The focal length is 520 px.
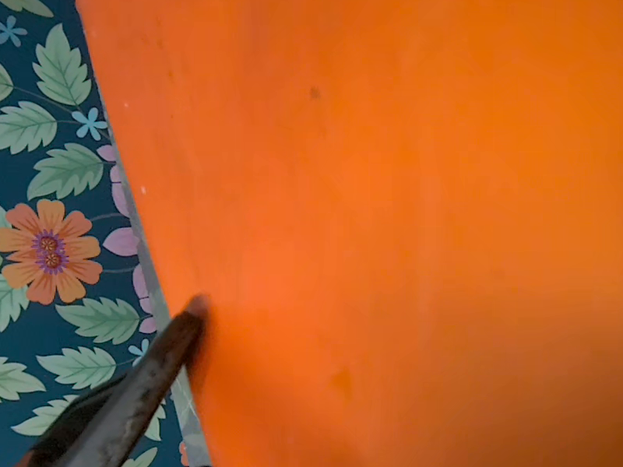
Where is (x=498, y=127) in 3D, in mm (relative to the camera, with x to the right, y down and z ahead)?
(20, -11, 53)

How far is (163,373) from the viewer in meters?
0.11

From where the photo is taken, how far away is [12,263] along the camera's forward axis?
64.9 cm

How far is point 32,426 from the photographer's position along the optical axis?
2.090 ft

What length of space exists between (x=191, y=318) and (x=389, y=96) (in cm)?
7.0

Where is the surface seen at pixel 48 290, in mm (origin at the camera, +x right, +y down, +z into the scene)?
(-272, 64, 659)

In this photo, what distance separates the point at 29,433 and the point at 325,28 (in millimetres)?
682

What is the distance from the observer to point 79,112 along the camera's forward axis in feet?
2.26

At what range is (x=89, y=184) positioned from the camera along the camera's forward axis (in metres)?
0.68

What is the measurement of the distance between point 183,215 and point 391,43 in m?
0.06

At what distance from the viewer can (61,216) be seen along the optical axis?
672 millimetres

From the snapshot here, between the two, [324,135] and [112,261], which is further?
[112,261]

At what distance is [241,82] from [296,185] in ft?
0.05

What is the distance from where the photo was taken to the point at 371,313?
0.201 feet

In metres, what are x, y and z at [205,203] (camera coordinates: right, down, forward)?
(-0.016, -0.004, 0.094)

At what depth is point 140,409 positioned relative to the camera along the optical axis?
0.11m

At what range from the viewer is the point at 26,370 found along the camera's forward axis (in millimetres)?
642

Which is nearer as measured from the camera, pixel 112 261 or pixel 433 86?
pixel 433 86

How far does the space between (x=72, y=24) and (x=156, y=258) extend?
0.65 m

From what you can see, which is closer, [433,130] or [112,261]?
[433,130]

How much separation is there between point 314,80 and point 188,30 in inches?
1.17
